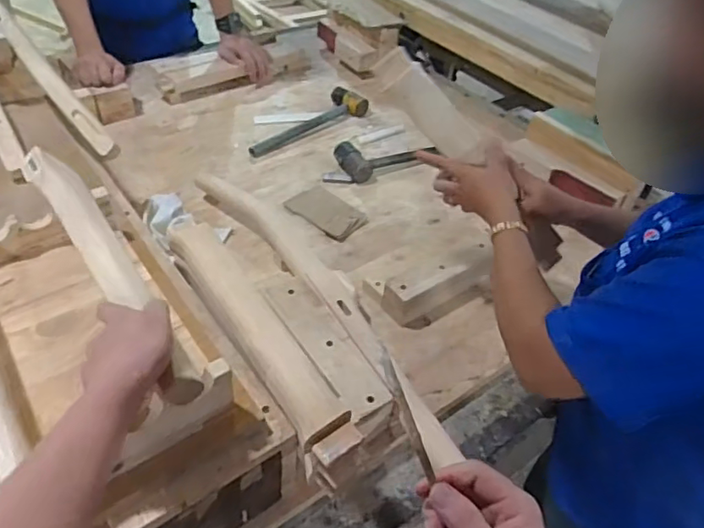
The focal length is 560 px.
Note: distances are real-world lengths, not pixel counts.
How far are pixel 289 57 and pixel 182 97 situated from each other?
0.30 metres

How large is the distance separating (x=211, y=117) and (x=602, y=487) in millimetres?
1062

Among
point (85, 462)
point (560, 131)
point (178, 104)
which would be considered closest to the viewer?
point (85, 462)

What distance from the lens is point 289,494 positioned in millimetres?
662

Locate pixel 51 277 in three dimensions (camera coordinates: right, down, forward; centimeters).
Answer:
(-35.9, 1.7, 67.4)

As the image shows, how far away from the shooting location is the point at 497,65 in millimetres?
1355

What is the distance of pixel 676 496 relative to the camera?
66.8 cm

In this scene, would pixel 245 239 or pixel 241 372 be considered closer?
pixel 241 372

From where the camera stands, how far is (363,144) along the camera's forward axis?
1.26 m

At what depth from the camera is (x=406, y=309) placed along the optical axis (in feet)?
2.81

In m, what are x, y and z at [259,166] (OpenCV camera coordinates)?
(-0.192, -0.203, 1.173)

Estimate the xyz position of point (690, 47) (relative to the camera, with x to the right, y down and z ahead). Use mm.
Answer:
(309, -197, 515)

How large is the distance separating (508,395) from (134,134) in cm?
92.3

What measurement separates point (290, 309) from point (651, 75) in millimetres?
517

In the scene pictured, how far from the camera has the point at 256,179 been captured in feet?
3.78

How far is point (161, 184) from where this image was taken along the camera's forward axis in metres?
1.15

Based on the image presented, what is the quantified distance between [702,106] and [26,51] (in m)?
0.98

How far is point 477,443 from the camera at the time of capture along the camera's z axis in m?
0.75

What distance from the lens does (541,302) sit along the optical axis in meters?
0.62

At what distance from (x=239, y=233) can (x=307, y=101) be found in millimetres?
515

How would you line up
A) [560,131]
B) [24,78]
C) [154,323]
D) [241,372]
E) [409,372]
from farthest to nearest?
[560,131] > [24,78] > [409,372] > [241,372] > [154,323]

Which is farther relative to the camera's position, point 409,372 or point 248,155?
point 248,155

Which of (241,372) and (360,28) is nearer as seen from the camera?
(241,372)
